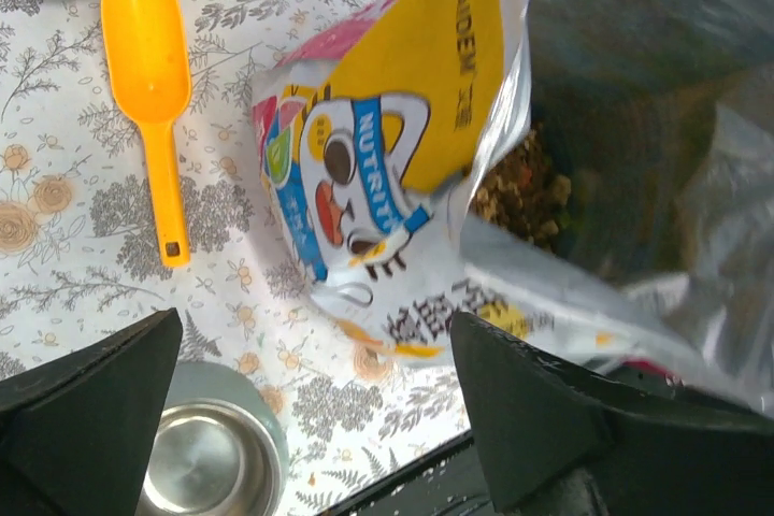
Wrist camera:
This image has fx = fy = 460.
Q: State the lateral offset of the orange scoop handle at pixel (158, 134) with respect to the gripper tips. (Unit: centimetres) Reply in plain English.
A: I'd say 12.2 cm left.
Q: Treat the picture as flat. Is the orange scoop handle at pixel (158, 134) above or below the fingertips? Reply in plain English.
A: The orange scoop handle at pixel (158, 134) appears above the fingertips in the picture.
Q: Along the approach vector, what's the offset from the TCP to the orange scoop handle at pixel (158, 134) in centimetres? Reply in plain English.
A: 21.9 cm or so.
